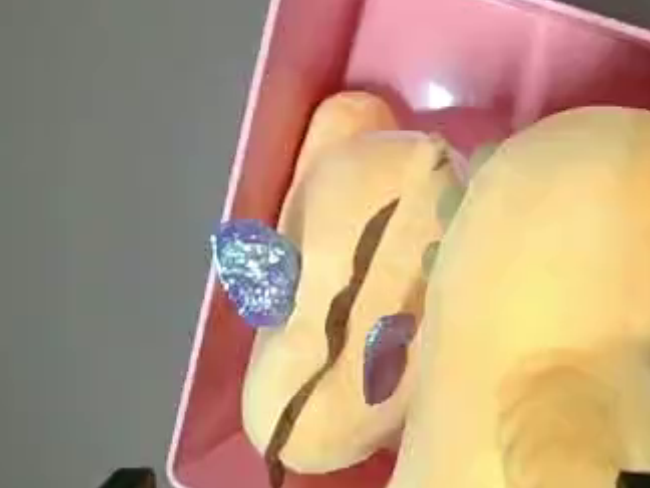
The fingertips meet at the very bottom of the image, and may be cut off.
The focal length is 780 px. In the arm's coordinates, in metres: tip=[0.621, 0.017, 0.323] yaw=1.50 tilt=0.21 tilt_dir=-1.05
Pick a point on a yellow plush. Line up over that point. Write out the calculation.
Yellow plush: pixel (578, 254)
Where the gripper would land: (490, 258)
Error right in the picture ≈ 0.035 m
Error up in the picture ≈ 0.004 m
Picture right, in the arm's axes = (cos(yaw), sin(yaw)) = (cos(1.50), sin(1.50)) = (0.071, 0.997)
Picture up, in the arm's axes = (-sin(yaw), cos(yaw)) = (-0.997, 0.071)
Move = error right · picture right + error up · picture up = 0.035 · (0.071, 0.997) + 0.004 · (-0.997, 0.071) = (-0.002, 0.035) m
Target = tip + move = (0.621, 0.017) + (-0.002, 0.035) = (0.619, 0.052) m
Length of the move = √((-0.002)² + 0.035²) = 0.035 m
Lined up to begin with (within 0.02 m)? 0.035 ≥ 0.02, so no
